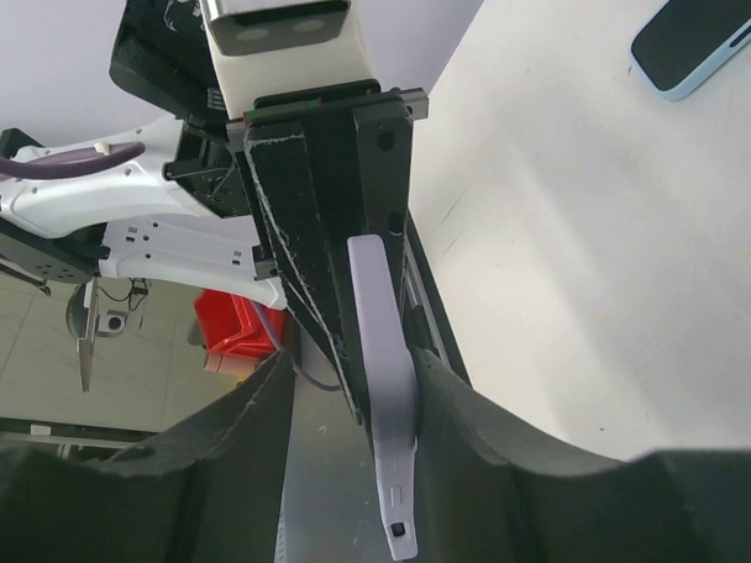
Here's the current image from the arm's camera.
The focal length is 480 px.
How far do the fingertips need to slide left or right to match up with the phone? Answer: 221 millimeters right
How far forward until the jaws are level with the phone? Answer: about 253 millimeters
